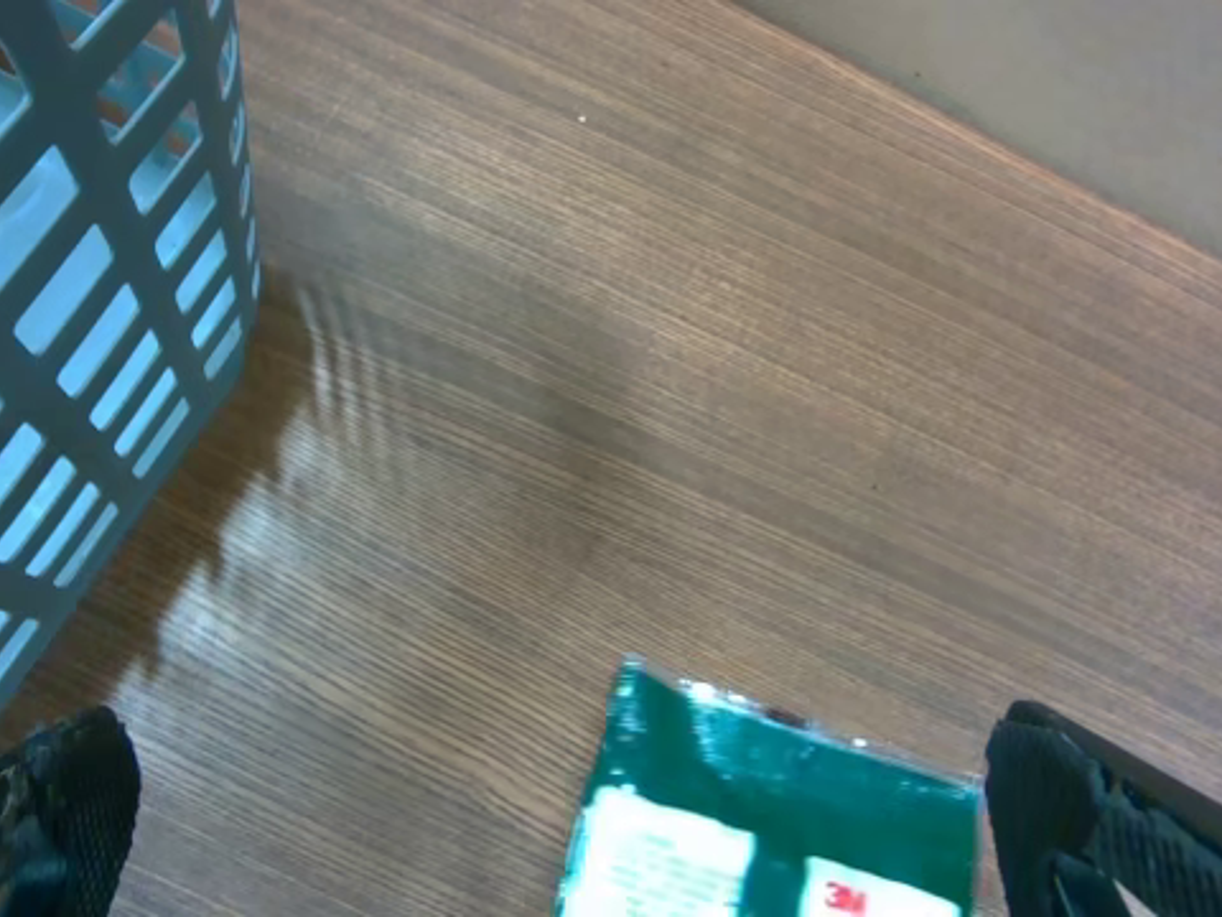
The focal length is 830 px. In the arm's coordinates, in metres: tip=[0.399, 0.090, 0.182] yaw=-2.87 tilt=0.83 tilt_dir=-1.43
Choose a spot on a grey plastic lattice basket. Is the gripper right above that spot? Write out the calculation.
Grey plastic lattice basket: at (8, 268)
Where the gripper would land: (476, 769)
Gap right in the image ≈ -0.095 m
Gap up in the image ≈ 0.080 m
Image right, in the arm's axes = (cos(yaw), sin(yaw)) = (cos(-2.87), sin(-2.87)) = (-0.963, -0.268)
Image up, in the arm's axes = (-sin(yaw), cos(yaw)) = (0.268, -0.963)
Move = gap right · image right + gap up · image up = -0.095 · (-0.963, -0.268) + 0.080 · (0.268, -0.963) = (0.113, -0.052) m
Goal = tip + move = (0.399, 0.090) + (0.113, -0.052) = (0.512, 0.038) m
Distance to move = √(0.113² + (-0.052)²) = 0.124 m
Lined up (within 0.02 m)? 0.124 ≥ 0.02, so no
